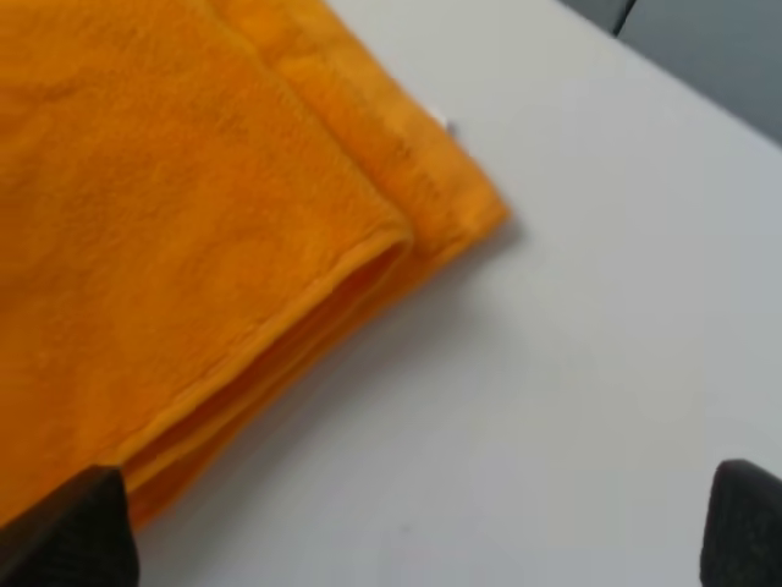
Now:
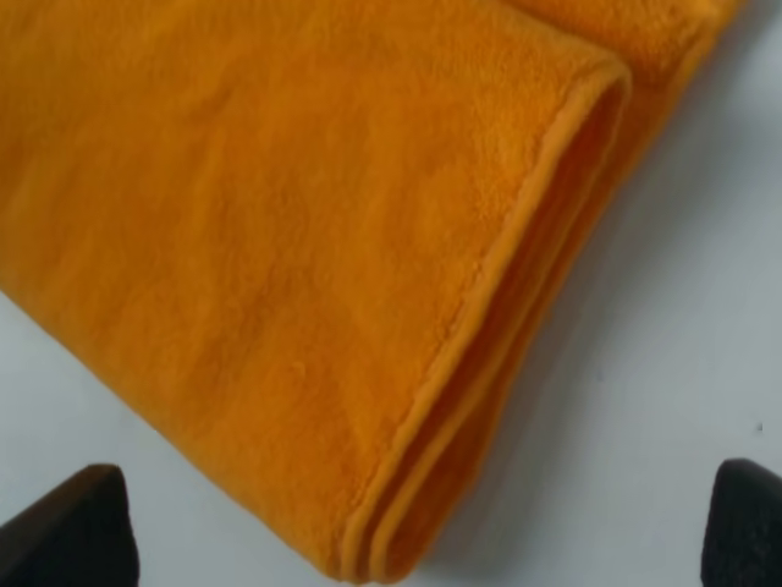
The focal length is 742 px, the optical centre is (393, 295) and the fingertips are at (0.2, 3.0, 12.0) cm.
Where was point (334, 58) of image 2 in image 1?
[189, 114]
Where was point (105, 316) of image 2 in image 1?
out of view
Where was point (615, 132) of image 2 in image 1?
[385, 276]
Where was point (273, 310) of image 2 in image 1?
[30, 296]
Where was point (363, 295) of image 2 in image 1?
[137, 315]
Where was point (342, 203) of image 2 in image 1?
[144, 232]
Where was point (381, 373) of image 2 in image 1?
[129, 387]
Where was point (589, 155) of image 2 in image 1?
[365, 284]
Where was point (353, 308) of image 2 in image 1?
[118, 324]
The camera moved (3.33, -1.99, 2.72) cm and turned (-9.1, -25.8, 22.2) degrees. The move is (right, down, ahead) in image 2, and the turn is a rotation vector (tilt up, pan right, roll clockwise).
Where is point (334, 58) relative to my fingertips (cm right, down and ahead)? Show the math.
Match in image 1: (189, 114)
Lens distortion: small
With the camera's turn undone = (189, 114) rotated by (9.1, 25.8, -22.2) degrees = (443, 23)
Parallax in x = 443 - 334 = 109 px
Pixels from centre = 443 - 393 = 50 px
Depth = (focal length * move right - pixels from centre * move ahead) / parallax = (742 * 3.33 - 50 * 2.72) / 109 = (2470.86 - 136) / 109 = 2334.86 / 109 = 21.4 cm
Right of the camera = (x - centre x) * depth / focal length = (334 - 393) * 21.4 / 742 = -1.7 cm
Down from the camera = (y - centre y) * depth / focal length = (58 - 295) * 21.4 / 742 = -6.8 cm
From the fingertips = (right, down, depth) - fingertips = (-1.7, -6.8, 21.4) - (0.2, 3.0, 12.0) = (-1.9, -9.8, 9.4) cm
Between the fingers? no
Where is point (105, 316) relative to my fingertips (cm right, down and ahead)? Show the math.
Match in image 1: out of view, so can't triangulate
Estimated depth ~ 23.9 cm
Right of the camera = (x - centre x) * depth / focal length = (105 - 393) * 23.9 / 742 = -9.3 cm
Down from the camera = (y - centre y) * depth / focal length = (316 - 295) * 23.9 / 742 = 0.7 cm
From the fingertips = (right, down, depth) - fingertips = (-9.3, 0.7, 23.9) - (0.2, 3.0, 12.0) = (-9.5, -2.3, 11.9) cm
Between the fingers? no
